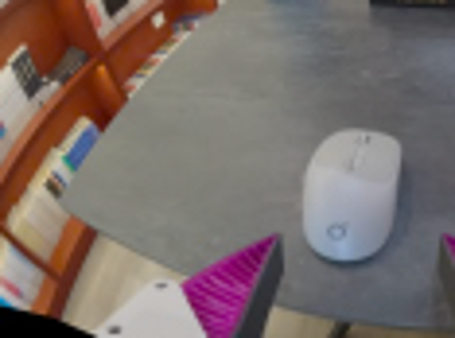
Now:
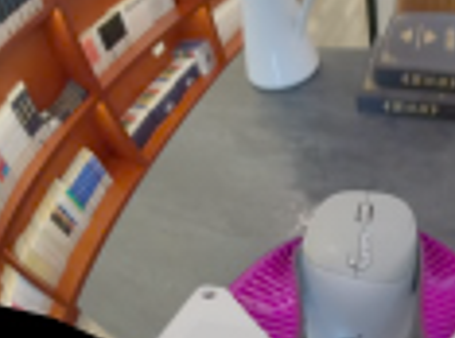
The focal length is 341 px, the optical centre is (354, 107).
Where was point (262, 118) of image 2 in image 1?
[276, 16]
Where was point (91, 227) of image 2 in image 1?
hidden
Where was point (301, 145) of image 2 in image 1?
[317, 29]
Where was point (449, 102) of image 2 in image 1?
out of view
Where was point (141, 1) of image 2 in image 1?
out of view
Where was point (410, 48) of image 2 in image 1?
out of view
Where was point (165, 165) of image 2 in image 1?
[176, 59]
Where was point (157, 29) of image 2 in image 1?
out of view
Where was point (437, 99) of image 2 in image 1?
out of view
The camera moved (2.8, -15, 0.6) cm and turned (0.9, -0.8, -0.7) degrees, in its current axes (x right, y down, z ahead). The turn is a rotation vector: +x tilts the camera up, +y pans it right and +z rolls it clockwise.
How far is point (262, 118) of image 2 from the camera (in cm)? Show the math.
Same point in image 1: (276, 16)
Lens distortion: too large to triangulate
Depth ~ 50.1 cm
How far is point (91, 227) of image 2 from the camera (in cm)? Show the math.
Same point in image 1: hidden, so can't triangulate
Depth ~ 107.5 cm
